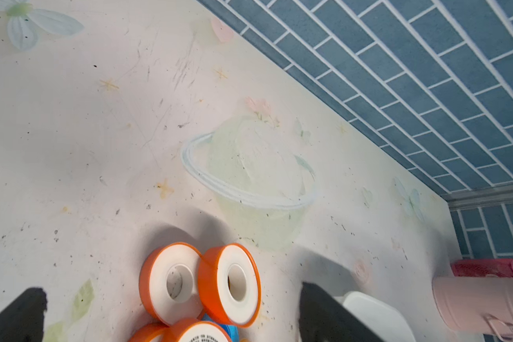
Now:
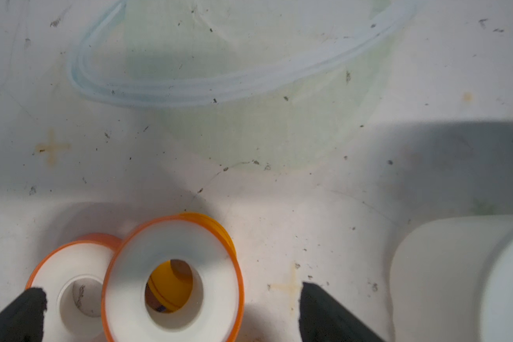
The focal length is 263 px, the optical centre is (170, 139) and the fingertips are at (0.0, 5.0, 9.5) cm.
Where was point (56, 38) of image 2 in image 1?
[179, 133]
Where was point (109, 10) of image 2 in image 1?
[205, 134]
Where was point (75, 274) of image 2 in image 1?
[178, 262]
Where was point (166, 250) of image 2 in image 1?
[236, 261]
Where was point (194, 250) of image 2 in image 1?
[245, 266]
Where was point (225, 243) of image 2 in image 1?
[255, 267]
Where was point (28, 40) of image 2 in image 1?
[166, 127]
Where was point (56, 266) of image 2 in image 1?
[170, 254]
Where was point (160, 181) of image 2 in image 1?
[212, 231]
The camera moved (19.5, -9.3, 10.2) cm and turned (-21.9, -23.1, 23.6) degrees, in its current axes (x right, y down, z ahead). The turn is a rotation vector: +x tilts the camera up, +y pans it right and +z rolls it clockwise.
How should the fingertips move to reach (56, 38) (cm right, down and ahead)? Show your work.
Match in image 1: (179, 133)
Lens distortion: small
Corrected for the turn = (179, 133) rotated by (21.9, 23.1, -23.6) degrees = (270, -7)
Parallax in x = 270 − 56 = 214 px
Pixels from centre = 270 − 170 = 100 px
Depth = (focal length × move right − pixels from centre × move ahead) / parallax = (263 × 19.5 − 100 × 10.2) / 214 = (5128.5 − 1020) / 214 = 4108.5 / 214 = 19.2 cm
Right of the camera ≈ -8.3 cm
Down from the camera ≈ -6.9 cm
From the fingertips = (right, down, depth) − fingertips = (-8.3, -6.9, 19.2) − (0.0, 5.0, 9.5) = (-8.3, -11.9, 9.7) cm
Between the fingers? no
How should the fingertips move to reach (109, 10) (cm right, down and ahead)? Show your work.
Match in image 1: (205, 134)
Lens distortion: small
Corrected for the turn = (205, 134) rotated by (21.9, 23.1, -23.6) degrees = (303, -24)
Parallax in x = 303 − 109 = 194 px
Pixels from centre = 303 − 170 = 133 px
Depth = (focal length × move right − pixels from centre × move ahead) / parallax = (263 × 19.5 − 133 × 10.2) / 194 = (5128.5 − 1356.6) / 194 = 3771.9 / 194 = 19.4 cm
Right of the camera ≈ -4.5 cm
Down from the camera ≈ -8.9 cm
From the fingertips = (right, down, depth) − fingertips = (-4.5, -8.9, 19.4) − (0.0, 5.0, 9.5) = (-4.5, -13.9, 9.9) cm
Between the fingers? no
